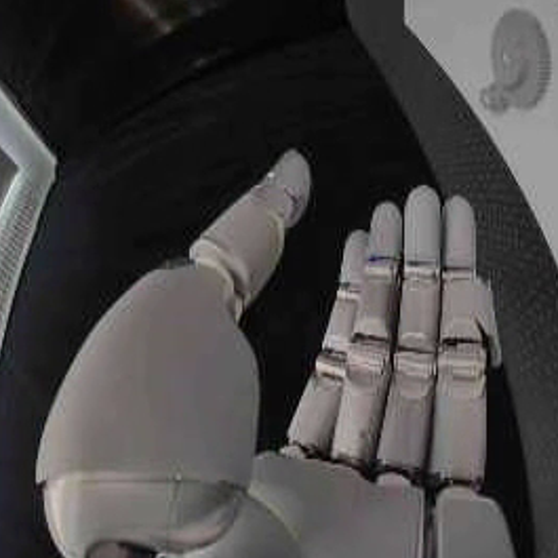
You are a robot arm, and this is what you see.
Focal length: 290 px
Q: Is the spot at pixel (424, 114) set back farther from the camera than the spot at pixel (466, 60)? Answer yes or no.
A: Yes
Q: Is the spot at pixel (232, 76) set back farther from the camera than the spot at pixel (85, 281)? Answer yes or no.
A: Yes
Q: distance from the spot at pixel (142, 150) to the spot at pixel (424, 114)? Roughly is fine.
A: 1294 millimeters
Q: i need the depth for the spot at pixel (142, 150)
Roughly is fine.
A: 1257 millimeters
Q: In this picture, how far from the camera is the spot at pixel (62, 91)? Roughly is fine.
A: 1131 millimeters
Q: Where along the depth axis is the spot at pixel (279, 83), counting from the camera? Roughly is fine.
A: 1219 millimeters
